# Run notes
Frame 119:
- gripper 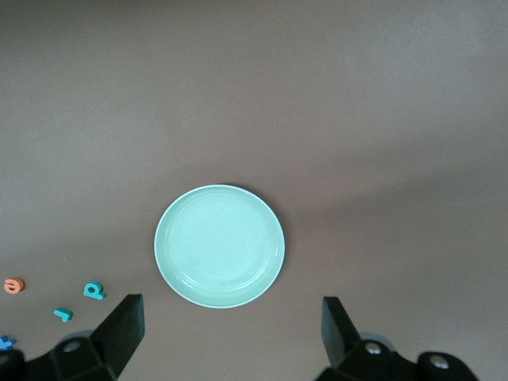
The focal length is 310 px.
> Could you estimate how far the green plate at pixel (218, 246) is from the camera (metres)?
0.490
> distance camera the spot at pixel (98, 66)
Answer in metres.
0.443
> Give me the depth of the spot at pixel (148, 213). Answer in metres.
0.483
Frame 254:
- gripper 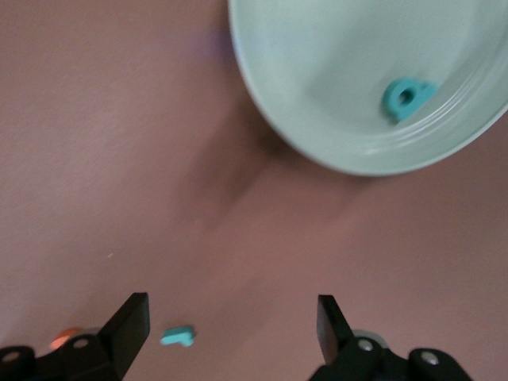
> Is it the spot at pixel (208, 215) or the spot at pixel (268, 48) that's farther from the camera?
spot at pixel (208, 215)
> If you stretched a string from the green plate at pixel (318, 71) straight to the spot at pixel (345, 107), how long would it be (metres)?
0.031
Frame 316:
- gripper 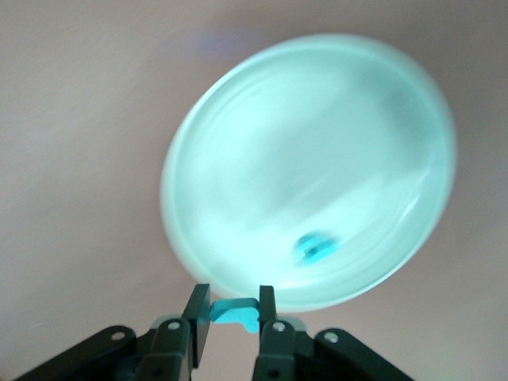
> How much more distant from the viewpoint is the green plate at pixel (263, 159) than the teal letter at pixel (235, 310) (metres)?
0.069
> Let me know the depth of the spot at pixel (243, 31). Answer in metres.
0.188
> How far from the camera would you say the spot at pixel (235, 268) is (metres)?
0.243
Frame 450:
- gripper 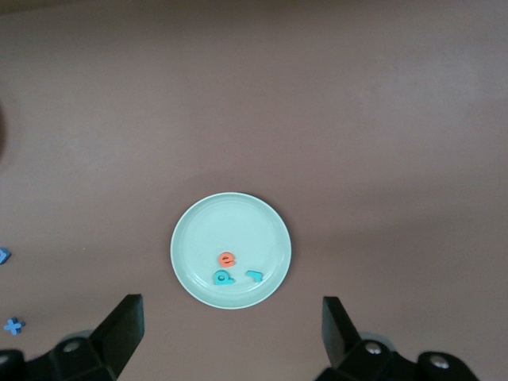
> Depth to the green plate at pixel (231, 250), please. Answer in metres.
0.528
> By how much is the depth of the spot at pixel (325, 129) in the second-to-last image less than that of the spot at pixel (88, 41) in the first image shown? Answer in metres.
0.221
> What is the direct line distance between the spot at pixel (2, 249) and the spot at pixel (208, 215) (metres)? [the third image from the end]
0.156
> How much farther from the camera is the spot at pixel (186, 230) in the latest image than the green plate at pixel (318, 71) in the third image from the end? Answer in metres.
0.319
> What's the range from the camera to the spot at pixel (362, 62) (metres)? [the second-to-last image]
0.193
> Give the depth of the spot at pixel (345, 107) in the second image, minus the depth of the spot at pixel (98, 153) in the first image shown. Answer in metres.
-0.255
